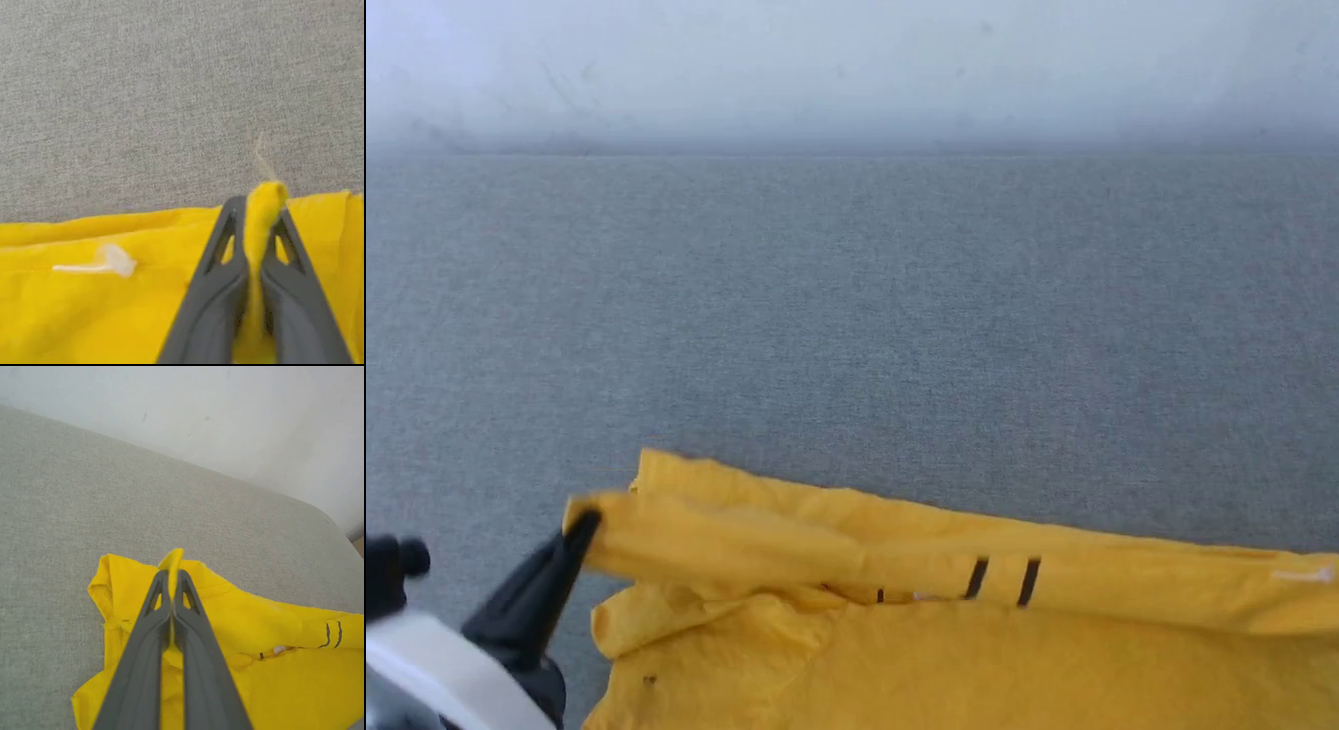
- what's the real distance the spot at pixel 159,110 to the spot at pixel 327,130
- approximately 7.6 centimeters
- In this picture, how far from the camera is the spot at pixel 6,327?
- approximately 16.9 centimeters
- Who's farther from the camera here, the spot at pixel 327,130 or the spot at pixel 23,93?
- the spot at pixel 23,93
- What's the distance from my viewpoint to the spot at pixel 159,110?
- approximately 19.4 centimeters
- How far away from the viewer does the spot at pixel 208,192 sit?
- approximately 17.6 centimeters
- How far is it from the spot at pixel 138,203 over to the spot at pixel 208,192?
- approximately 3.1 centimeters
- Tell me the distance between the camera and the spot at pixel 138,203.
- approximately 18.5 centimeters
